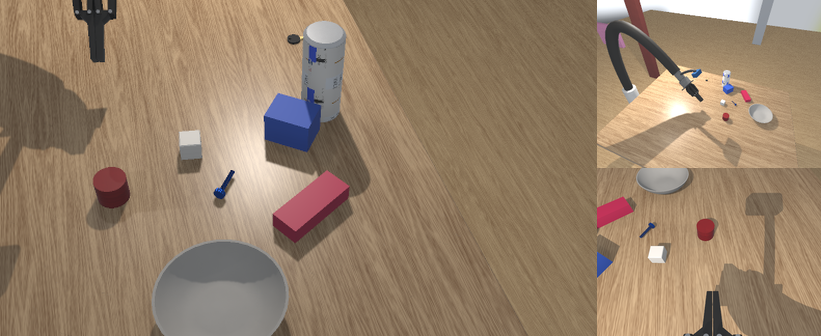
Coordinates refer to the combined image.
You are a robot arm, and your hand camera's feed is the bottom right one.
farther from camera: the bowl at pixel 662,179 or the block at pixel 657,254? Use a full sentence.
For the bowl at pixel 662,179 versus the block at pixel 657,254, the deeper object is the bowl.
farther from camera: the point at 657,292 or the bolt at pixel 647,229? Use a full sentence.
For the point at 657,292 versus the bolt at pixel 647,229, the deeper object is the bolt at pixel 647,229.
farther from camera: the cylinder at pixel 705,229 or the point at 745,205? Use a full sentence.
For the cylinder at pixel 705,229 versus the point at 745,205, the deeper object is the point at 745,205.
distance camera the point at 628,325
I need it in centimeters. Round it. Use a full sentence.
The range from the camera to the point at 628,325 is 22cm.
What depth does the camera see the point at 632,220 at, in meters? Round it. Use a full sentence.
Seen from the camera, the point at 632,220 lies at a depth of 0.33m.
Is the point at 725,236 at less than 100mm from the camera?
no
